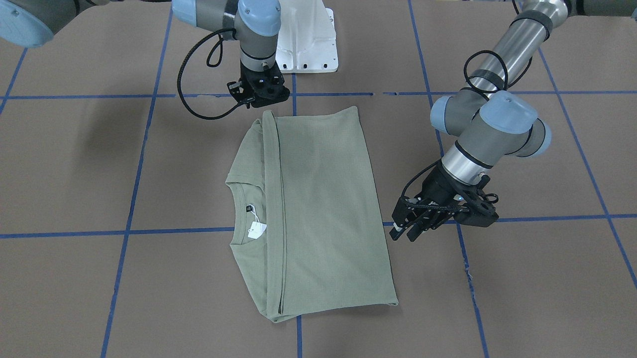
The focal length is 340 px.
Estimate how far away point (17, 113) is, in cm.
92.6
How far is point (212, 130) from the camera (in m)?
0.94
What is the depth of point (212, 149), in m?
0.92
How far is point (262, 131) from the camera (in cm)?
92.6
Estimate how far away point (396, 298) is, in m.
0.74
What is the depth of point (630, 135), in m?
1.00
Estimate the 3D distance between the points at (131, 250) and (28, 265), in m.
0.22
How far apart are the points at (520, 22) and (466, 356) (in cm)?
71.3
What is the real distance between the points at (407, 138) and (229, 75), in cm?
54.9
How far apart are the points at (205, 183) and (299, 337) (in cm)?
43.3
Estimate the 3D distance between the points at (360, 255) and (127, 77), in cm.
83.7
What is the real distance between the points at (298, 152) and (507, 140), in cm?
51.1
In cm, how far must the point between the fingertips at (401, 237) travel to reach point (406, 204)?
11.6
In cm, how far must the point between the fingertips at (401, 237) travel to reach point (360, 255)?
12.7
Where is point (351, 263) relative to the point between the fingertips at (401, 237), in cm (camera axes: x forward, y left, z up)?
7.2, 9.7, -7.1
